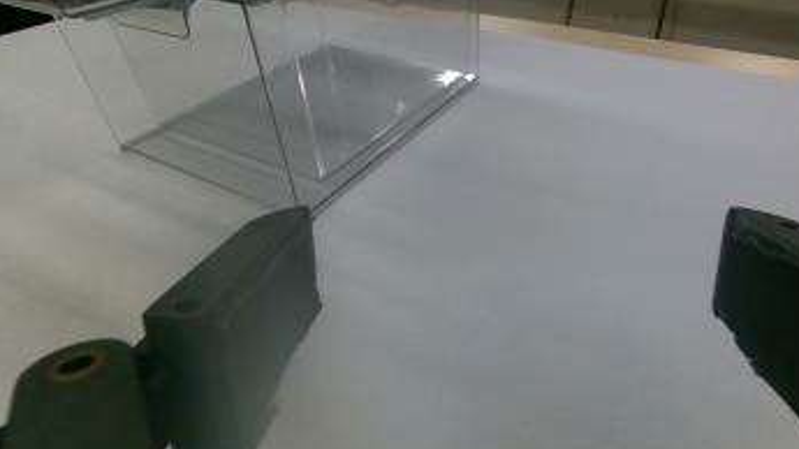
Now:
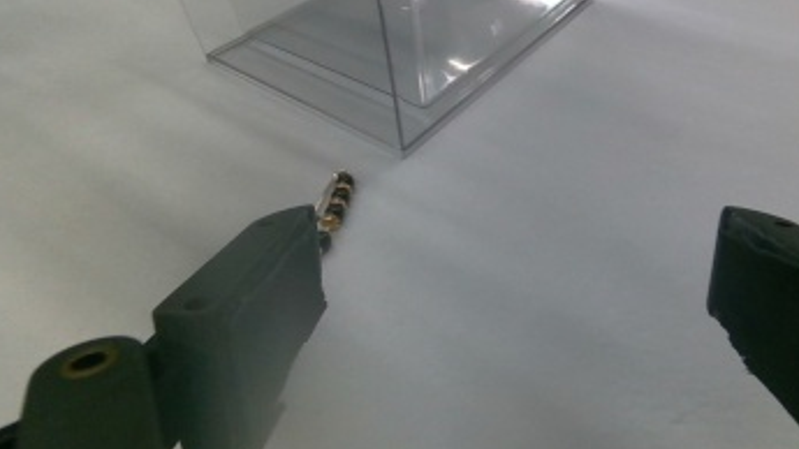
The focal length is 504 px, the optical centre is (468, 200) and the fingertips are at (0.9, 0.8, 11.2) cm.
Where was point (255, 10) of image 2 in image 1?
[169, 104]
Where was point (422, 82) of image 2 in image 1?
[320, 159]
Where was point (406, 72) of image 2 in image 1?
[304, 152]
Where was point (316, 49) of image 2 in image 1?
[226, 136]
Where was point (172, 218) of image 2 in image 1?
[80, 293]
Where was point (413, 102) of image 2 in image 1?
[310, 177]
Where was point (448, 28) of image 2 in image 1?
[343, 112]
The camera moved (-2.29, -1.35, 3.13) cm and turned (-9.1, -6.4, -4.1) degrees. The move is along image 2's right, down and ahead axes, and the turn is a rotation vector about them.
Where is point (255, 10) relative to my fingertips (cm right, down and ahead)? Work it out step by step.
Match in image 1: (169, 104)
Lens distortion: small
Corrected for the turn = (169, 104) rotated by (9.1, 6.4, 4.1) degrees = (239, 7)
Disparity in x = 239 − 255 = -16 px
Pixels from centre = 239 − 468 = -229 px
Depth = (focal length × move right − pixels from centre × move ahead) / disparity = (504 × (-2.29) − (-229) × 3.13) / (-16) = (-1154.16 − (-716.77)) / (-16) = -437.39 / (-16) = 27.3 cm
Right of the camera = (x − centre x) × depth / focal length = (255 − 468) × 27.3 / 504 = -11.5 cm
Down from the camera = (y − centre y) × depth / focal length = (10 − 200) × 27.3 / 504 = -10.3 cm
Offset = (right, down, depth) − fingertips = (-11.5, -10.3, 27.3) − (0.9, 0.8, 11.2) = (-12.4, -11.1, 16.1) cm
Is that point where the fingertips would close? no
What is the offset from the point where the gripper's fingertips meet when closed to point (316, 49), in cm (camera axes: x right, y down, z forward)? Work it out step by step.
Match in image 1: (226, 136)
Lens distortion: small
Corrected for the turn = (226, 136) rotated by (9.1, 6.4, 4.1) degrees = (293, 42)
Disparity in x = 293 − 316 = -23 px
Pixels from centre = 293 − 468 = -175 px
Depth = (focal length × move right − pixels from centre × move ahead) / disparity = (504 × (-2.29) − (-175) × 3.13) / (-23) = (-1154.16 − (-547.75)) / (-23) = -606.41 / (-23) = 26.4 cm
Right of the camera = (x − centre x) × depth / focal length = (316 − 468) × 26.4 / 504 = -8.0 cm
Down from the camera = (y − centre y) × depth / focal length = (49 − 200) × 26.4 / 504 = -7.9 cm
Offset = (right, down, depth) − fingertips = (-8.0, -7.9, 26.4) − (0.9, 0.8, 11.2) = (-8.9, -8.7, 15.2) cm
Is that point where the fingertips would close? no
